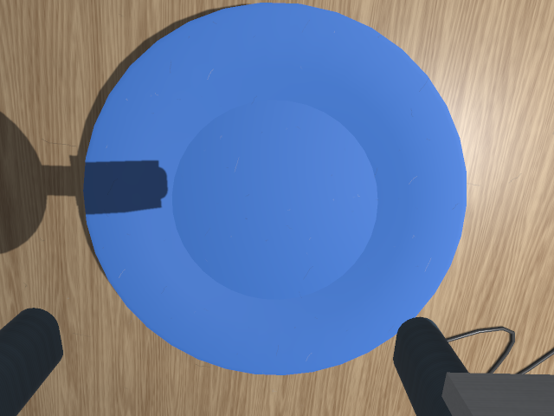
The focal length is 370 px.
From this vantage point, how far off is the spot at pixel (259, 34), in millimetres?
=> about 229 millimetres
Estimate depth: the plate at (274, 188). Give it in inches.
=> about 10.6 inches
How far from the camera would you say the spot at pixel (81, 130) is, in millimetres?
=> about 263 millimetres
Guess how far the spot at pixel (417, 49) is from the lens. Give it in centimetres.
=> about 24.7 centimetres
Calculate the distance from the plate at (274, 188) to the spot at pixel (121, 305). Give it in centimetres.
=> about 15.9 centimetres
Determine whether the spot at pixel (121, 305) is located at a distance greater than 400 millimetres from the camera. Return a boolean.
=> false
